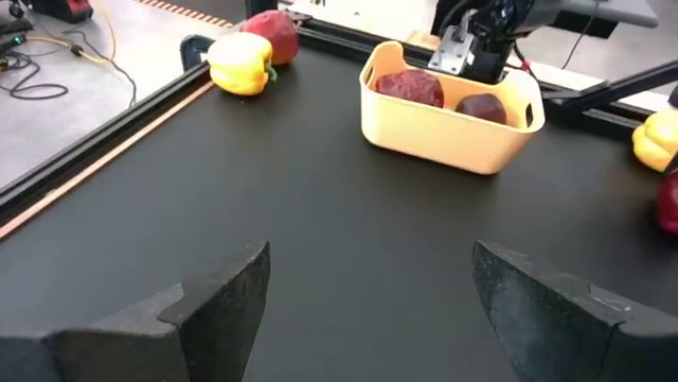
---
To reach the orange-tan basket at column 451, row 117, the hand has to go right.
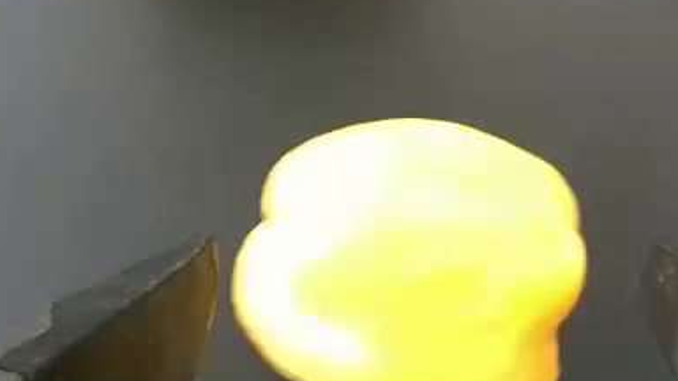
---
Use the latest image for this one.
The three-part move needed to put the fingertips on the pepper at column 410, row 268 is 0.4 centimetres to the left, 0.3 centimetres down and 0.1 centimetres forward.
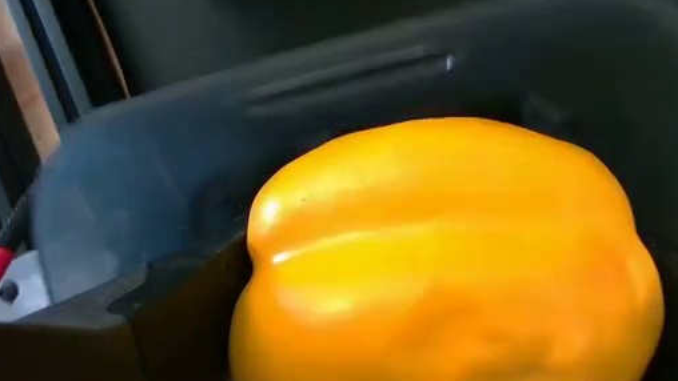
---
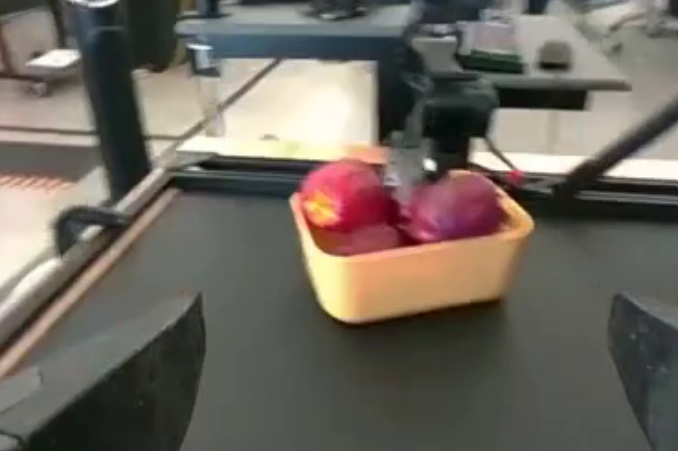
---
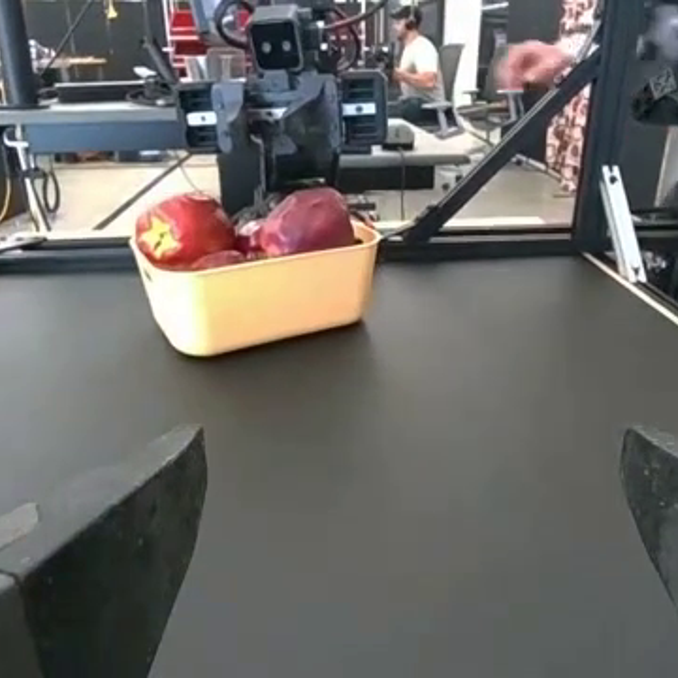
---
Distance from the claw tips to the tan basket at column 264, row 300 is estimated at 40.8 centimetres.
